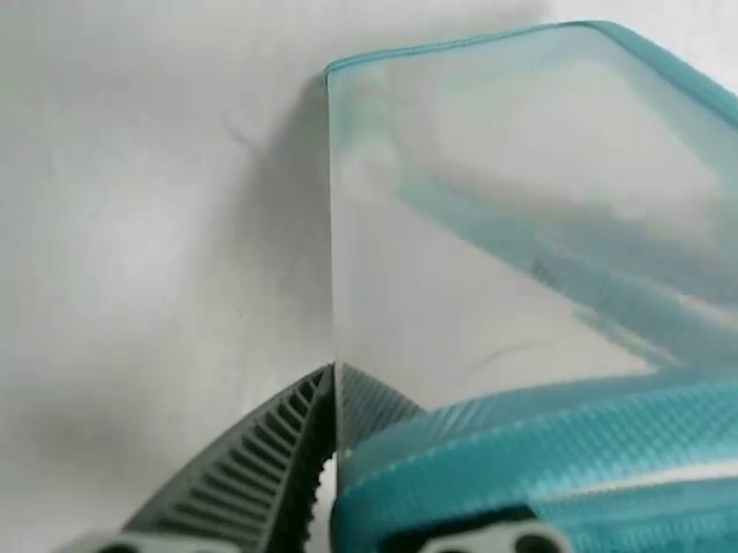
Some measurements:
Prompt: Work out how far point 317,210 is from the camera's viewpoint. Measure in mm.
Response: Its depth is about 247mm.

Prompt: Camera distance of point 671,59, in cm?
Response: Roughly 22.2cm.

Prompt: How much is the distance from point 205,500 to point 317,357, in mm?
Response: roughly 191mm

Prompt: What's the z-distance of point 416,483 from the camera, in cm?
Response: It's roughly 6.0cm from the lens.

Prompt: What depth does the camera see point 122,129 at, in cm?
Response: Depth: 24.0cm.

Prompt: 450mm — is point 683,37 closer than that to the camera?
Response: Yep

